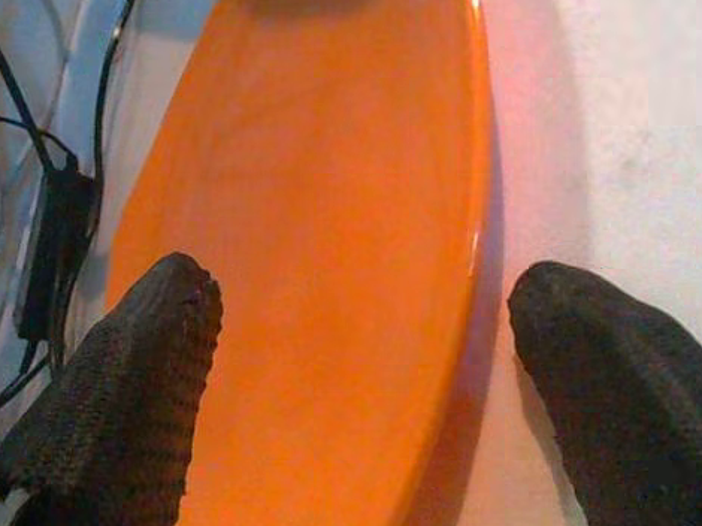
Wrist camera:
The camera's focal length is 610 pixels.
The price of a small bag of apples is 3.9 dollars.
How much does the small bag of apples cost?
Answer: The small bag of apples costs 3.9 dollars.
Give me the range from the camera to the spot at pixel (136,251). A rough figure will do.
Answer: Approx. 12 inches.
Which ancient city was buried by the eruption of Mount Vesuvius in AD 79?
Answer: Pompeii was buried by the eruption of Mount Vesuvius in AD 79.
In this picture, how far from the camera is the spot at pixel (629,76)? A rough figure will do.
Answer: Approx. 5 inches.
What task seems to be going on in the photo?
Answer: Gripping the edge of a dish
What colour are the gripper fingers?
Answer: Black or very dark brown
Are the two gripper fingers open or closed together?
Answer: The gripper fingers are open, with a wide gap between them.
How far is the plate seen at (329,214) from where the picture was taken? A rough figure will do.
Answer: Approx. 7 inches.
